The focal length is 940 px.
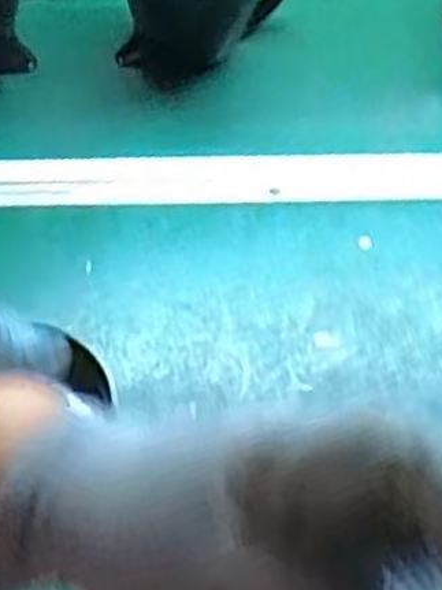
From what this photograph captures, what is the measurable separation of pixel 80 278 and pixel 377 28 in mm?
373

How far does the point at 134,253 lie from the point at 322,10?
30.4 centimetres

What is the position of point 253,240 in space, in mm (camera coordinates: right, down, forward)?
(24, -40, 688)

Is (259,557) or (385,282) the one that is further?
(385,282)

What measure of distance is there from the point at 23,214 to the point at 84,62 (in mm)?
172

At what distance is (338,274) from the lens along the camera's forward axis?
26.63 inches

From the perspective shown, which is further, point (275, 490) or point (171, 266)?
point (171, 266)

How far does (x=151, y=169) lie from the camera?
2.328 feet

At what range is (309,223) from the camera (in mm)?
699

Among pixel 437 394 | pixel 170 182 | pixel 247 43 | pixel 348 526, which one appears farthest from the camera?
pixel 247 43

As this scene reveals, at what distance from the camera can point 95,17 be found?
2.672ft

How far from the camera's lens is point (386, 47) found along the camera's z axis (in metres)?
0.827

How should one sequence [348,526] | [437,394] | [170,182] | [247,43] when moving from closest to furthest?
[348,526] → [437,394] → [170,182] → [247,43]

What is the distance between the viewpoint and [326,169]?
2.376 feet

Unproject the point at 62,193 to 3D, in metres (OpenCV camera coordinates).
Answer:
(-0.116, -0.075, 0.693)

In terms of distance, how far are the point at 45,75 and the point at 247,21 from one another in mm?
181

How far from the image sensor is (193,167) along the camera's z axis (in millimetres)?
715

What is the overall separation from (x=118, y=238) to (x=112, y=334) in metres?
0.075

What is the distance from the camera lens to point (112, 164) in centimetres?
70.9

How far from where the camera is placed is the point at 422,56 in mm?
839

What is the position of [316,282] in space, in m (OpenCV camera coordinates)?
(0.068, -0.009, 0.670)

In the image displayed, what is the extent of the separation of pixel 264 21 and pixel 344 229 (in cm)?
23.8

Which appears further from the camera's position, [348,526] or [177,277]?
[177,277]
